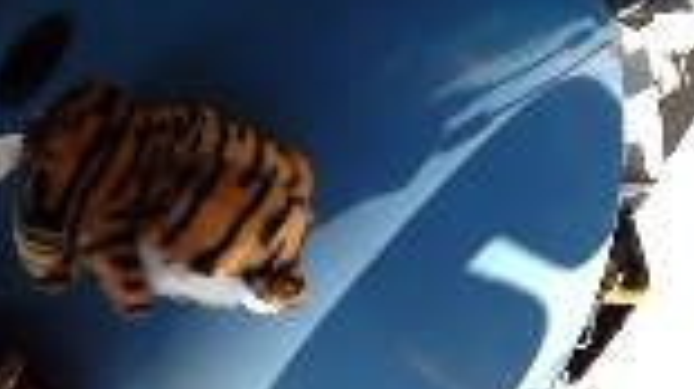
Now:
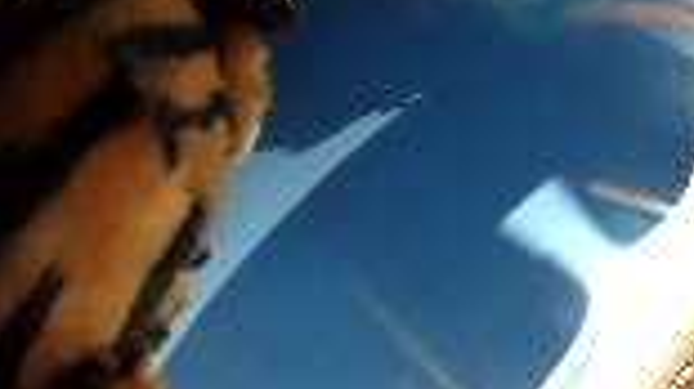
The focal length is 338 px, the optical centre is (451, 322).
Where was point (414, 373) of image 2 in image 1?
[425, 360]
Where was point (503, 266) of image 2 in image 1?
[466, 293]
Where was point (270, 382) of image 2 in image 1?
[348, 364]
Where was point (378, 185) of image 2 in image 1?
[387, 263]
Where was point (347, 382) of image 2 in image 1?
[387, 365]
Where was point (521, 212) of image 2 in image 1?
[469, 261]
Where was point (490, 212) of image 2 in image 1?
[449, 265]
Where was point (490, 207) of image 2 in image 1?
[448, 263]
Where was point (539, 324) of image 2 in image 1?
[506, 327]
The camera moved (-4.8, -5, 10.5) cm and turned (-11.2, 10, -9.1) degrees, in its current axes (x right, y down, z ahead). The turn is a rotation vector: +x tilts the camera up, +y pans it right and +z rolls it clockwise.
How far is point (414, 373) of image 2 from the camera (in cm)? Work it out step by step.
Match in image 1: (425, 360)
Lens distortion: small
Corrected for the turn = (425, 360) rotated by (11.2, -10, 9.1) degrees = (364, 284)
Disparity in y = 284 - 373 = -89 px
Pixels from centre = 284 - 322 = -38 px
Depth = (focal length * move down - pixels from centre * move ahead) / disparity = (338 * (-5) - (-38) * 10.5) / (-89) = (-1690 - (-399)) / (-89) = -1291 / (-89) = 14.5 cm
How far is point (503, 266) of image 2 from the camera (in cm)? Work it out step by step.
Match in image 1: (466, 293)
Lens distortion: small
Corrected for the turn = (466, 293) rotated by (11.2, -10, 9.1) degrees = (416, 222)
Disparity in x = 416 - 503 = -87 px
Pixels from centre = 416 - 451 = -35 px
Depth = (focal length * move right - pixels from centre * move ahead) / disparity = (338 * (-4.8) - (-35) * 10.5) / (-87) = (-1622.4 - (-367.5)) / (-87) = -1254.9 / (-87) = 14.4 cm
